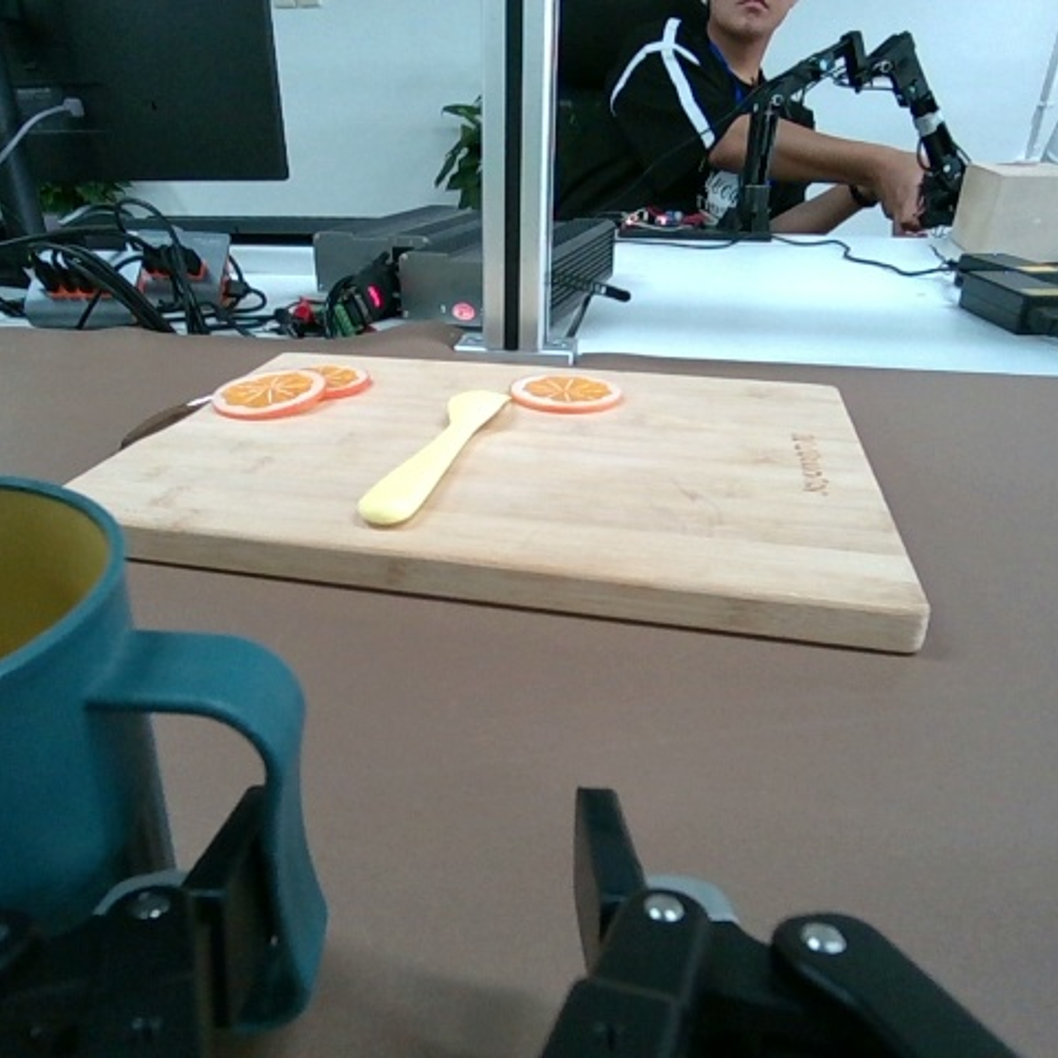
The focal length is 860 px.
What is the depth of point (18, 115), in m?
0.856
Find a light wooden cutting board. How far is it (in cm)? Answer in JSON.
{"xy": [719, 505], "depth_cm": 33.0}
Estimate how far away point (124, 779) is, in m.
0.123
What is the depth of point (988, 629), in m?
0.282
